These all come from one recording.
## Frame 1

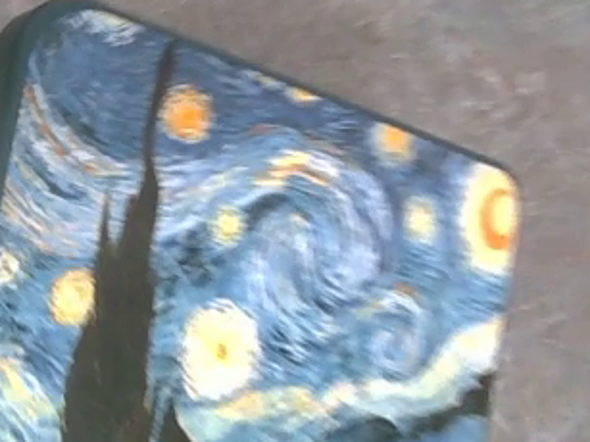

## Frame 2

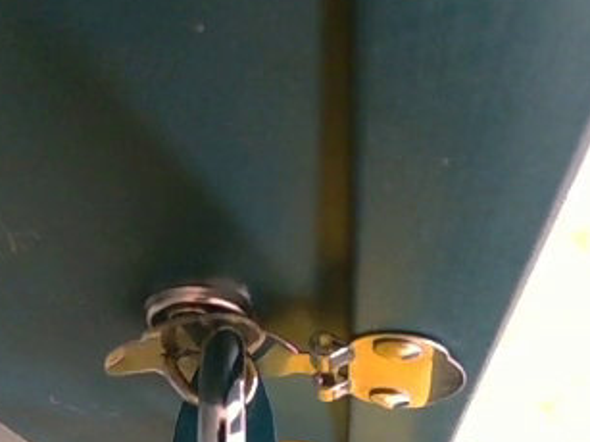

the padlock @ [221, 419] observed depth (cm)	7.3
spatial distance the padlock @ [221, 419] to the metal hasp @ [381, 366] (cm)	2.1
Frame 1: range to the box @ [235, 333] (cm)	17.7
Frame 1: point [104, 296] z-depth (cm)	15.4
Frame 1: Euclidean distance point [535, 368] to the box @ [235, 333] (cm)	27.3
